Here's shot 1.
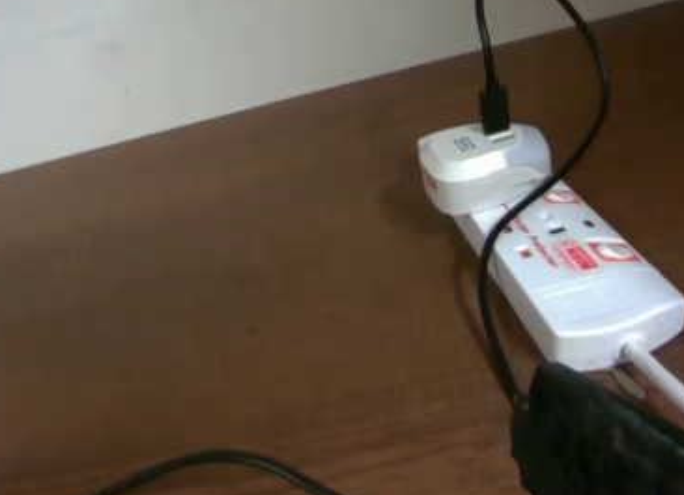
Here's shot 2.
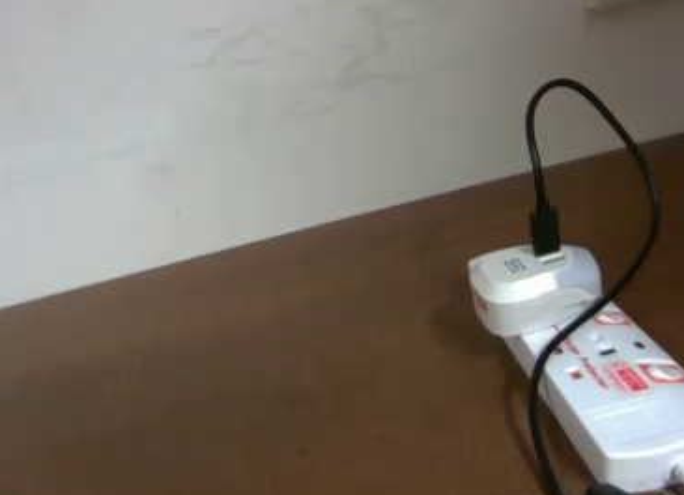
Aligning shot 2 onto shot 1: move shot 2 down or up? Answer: up
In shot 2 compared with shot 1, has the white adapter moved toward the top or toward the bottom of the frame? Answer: toward the bottom
